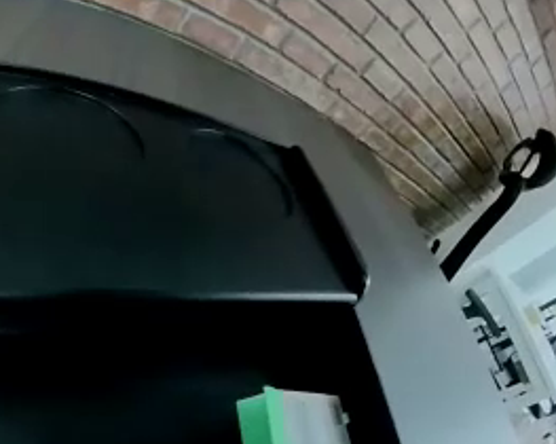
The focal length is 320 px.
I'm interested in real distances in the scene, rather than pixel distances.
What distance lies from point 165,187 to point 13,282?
84 millimetres

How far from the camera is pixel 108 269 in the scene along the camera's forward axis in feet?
0.353

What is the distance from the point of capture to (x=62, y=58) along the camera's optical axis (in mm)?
311

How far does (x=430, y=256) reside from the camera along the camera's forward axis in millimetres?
603

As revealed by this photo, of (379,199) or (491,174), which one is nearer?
(379,199)

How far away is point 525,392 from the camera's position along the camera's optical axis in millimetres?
892

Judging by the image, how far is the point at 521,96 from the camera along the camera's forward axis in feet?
2.630

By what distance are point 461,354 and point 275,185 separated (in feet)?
1.356

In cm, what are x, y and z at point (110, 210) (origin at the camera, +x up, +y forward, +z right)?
(0.7, 12.6, -6.8)

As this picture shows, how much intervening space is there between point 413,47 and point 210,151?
2.139 feet

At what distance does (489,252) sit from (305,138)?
0.914 meters

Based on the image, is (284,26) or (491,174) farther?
(491,174)

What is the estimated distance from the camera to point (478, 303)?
3.582 feet

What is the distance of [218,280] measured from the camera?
13.5 centimetres

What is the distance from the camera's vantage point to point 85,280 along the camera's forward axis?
10.0 cm

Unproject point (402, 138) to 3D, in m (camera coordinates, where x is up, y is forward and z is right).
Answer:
(0.231, 0.838, 0.324)
